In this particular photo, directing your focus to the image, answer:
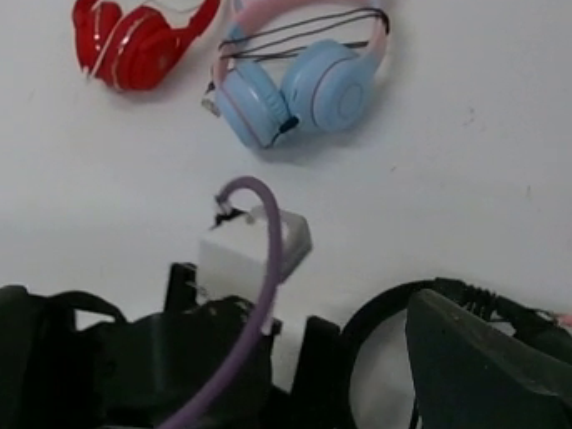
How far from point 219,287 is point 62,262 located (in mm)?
311

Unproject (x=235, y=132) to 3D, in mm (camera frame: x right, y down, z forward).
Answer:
(-47, -76, 612)

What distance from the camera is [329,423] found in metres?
0.44

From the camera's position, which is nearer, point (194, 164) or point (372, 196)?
point (372, 196)

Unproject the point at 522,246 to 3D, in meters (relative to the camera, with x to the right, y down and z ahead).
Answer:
(0.194, 0.026, 0.553)

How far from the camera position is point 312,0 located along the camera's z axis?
69.8cm

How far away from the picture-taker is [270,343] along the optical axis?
1.092 ft

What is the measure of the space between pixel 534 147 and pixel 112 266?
1.338 feet

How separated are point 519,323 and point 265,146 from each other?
0.27m

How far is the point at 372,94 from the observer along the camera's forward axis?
646 millimetres

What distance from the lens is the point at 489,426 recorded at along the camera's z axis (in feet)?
0.34

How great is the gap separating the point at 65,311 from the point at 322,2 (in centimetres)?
48.2

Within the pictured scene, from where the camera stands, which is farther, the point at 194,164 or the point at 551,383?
the point at 194,164

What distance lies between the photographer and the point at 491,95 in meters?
0.61

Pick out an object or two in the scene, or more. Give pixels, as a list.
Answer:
- headband [452, 294]

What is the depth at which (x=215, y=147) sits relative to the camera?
0.67 meters

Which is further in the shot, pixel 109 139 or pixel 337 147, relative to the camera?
pixel 109 139

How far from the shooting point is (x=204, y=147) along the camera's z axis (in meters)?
0.67
